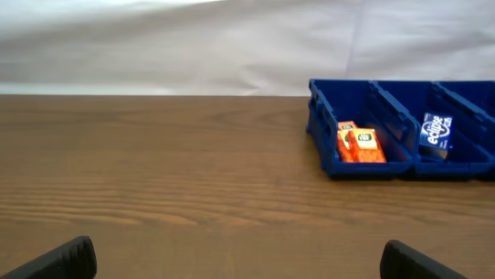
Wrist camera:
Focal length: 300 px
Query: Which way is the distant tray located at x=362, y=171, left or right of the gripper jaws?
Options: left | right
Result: right
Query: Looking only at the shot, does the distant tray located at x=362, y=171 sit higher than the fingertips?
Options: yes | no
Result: yes
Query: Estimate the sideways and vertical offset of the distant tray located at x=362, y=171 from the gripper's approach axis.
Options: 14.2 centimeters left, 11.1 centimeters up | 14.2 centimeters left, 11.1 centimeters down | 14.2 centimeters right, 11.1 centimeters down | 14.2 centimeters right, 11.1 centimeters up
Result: 14.2 centimeters right, 11.1 centimeters down
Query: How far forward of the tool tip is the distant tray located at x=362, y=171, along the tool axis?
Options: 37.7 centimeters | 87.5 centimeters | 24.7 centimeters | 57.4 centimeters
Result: 24.7 centimeters
